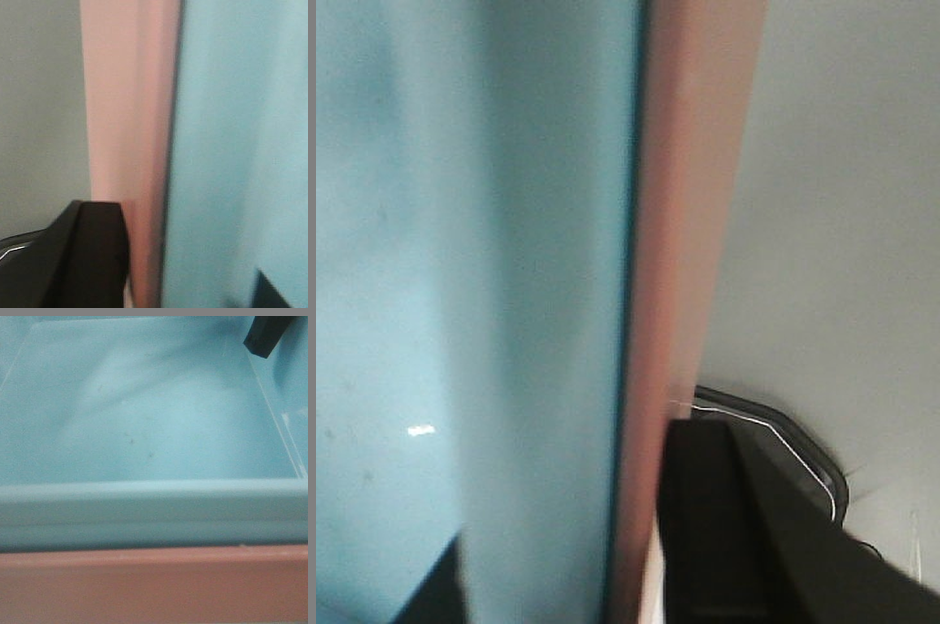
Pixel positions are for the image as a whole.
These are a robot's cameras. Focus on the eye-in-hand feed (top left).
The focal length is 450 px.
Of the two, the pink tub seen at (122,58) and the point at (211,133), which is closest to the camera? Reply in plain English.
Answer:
The point at (211,133), it seems.
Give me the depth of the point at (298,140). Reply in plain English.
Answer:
Depth: 0.176 m.
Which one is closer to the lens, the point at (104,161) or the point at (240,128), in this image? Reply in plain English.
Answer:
the point at (240,128)
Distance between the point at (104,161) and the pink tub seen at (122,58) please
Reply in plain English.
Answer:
Somewhere around 0.041 m.
